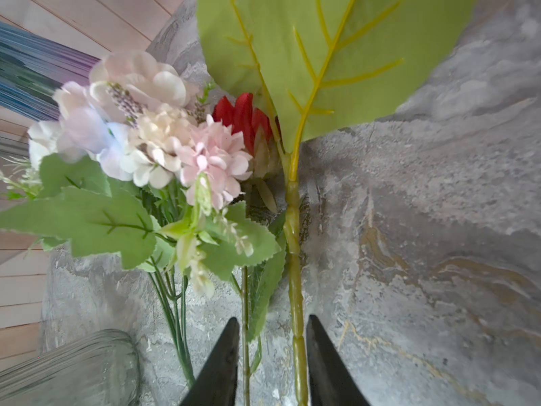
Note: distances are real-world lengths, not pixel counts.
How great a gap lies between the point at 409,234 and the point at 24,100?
14.17 inches

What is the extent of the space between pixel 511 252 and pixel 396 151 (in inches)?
2.66

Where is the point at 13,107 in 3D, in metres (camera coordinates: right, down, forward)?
(-0.259, -0.089, 0.230)

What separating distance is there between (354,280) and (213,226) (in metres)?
0.09

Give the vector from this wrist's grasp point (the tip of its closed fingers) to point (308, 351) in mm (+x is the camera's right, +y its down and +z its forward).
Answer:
(6, -3, -18)

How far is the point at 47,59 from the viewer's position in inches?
8.95

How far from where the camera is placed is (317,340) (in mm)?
78

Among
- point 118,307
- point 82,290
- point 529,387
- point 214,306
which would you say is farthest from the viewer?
point 82,290

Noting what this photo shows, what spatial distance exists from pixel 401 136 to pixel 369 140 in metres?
0.02

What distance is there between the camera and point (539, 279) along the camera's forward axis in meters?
0.09

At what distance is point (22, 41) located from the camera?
214 millimetres

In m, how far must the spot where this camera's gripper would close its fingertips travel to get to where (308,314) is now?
0.06

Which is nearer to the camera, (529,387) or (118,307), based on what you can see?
(529,387)

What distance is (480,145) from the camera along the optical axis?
110 mm

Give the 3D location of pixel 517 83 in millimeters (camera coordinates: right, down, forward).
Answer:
(117, -53, 105)

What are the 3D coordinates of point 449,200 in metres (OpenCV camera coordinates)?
(0.092, -0.001, 0.115)

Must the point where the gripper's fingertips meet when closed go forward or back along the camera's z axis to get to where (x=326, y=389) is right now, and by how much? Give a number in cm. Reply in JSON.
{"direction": "back", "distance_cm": 3.4}

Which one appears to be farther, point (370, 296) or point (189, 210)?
point (370, 296)

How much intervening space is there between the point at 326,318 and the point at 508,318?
0.09 meters

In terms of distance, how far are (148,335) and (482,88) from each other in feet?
1.18

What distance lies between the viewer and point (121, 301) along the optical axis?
32.9cm

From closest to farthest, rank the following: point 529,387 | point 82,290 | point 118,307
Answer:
point 529,387 < point 118,307 < point 82,290

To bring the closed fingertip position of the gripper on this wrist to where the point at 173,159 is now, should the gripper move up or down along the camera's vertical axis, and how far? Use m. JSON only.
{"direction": "up", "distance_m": 0.067}

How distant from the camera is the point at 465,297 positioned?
10.7cm

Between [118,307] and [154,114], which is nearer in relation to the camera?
[154,114]

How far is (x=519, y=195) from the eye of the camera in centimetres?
10.0

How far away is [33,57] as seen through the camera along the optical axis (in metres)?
0.22
